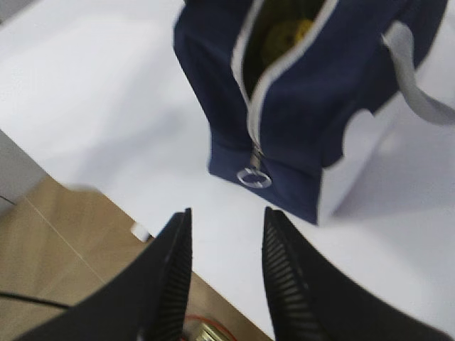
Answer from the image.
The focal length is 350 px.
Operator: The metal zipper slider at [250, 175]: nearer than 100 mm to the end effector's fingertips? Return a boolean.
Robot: false
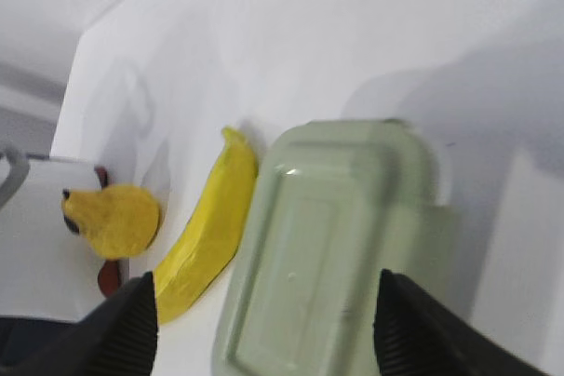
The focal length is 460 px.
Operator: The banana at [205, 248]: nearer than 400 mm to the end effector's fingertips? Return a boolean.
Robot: true
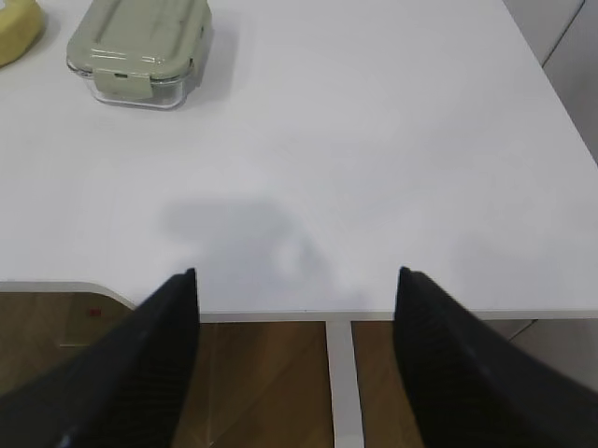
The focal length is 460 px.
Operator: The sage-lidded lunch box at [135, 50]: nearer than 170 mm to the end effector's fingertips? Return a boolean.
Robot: false
